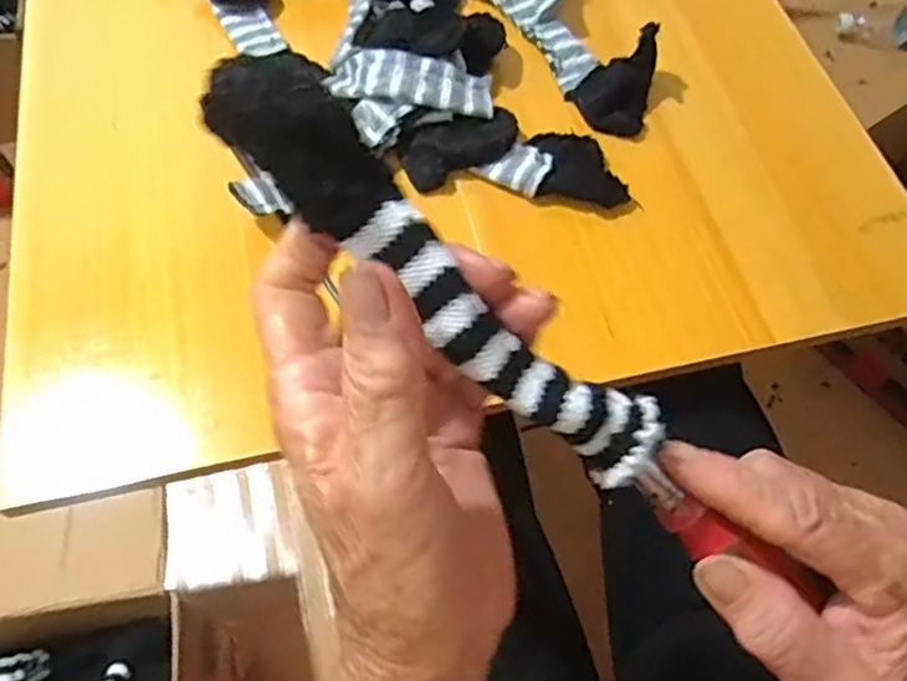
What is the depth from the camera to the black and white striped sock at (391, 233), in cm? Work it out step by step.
Edge pixels: (222, 61), (666, 490)
True size across the line of sight: about 18.0 cm
Size in pixels = sqrt((666 - 222)^2 + (490 - 61)^2) = 617 px
Focal length: about 750 px
Depth = focal length * true size / size in pixels = 750 * 18.0 / 617 = 21.9 cm
